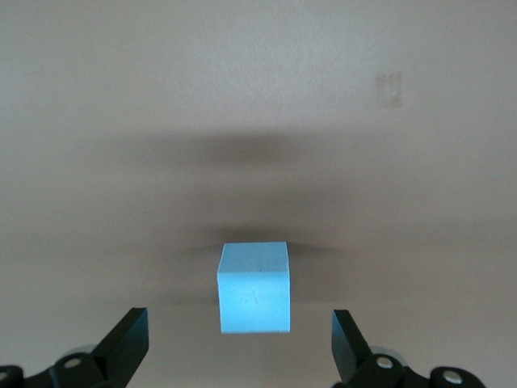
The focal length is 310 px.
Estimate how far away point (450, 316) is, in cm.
33.1
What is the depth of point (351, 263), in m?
0.31
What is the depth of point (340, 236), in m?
0.30
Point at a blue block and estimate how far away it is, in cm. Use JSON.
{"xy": [254, 268], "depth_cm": 24.7}
